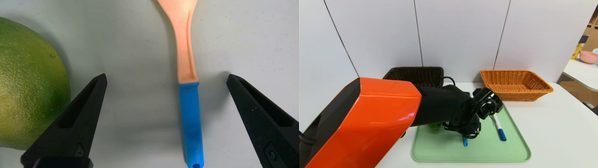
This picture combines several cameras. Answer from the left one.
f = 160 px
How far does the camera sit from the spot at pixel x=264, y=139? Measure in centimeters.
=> I'd say 7.8 centimeters.
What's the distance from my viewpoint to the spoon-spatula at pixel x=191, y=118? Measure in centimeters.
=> Maybe 12.5 centimeters.
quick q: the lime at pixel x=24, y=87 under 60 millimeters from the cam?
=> Nope.
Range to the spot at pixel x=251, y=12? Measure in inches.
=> The depth is 4.8 inches.
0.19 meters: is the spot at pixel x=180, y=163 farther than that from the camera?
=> Nope.
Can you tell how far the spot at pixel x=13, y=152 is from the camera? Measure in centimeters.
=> The depth is 15.0 centimeters.
